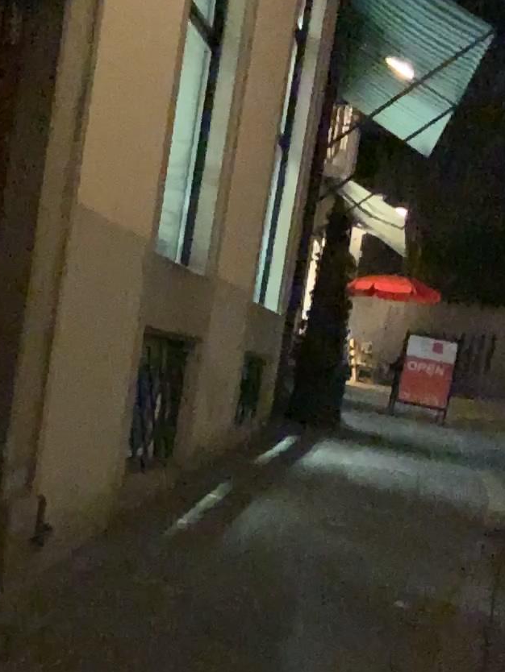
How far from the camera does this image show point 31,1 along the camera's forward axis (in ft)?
15.6

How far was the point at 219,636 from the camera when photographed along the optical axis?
15.0ft

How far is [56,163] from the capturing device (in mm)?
4976

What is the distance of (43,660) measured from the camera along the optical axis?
4.01 meters
